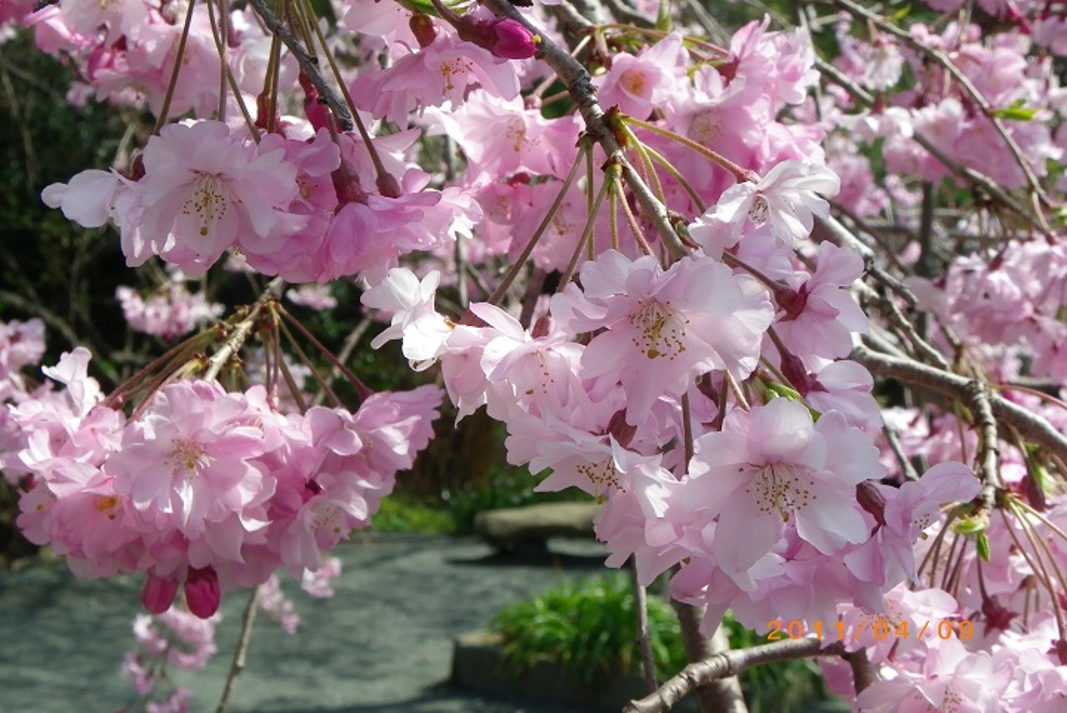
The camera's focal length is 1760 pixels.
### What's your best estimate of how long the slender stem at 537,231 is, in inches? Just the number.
1.3

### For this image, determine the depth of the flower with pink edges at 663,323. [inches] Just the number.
12.0

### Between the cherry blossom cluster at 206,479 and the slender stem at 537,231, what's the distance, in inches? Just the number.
4.0

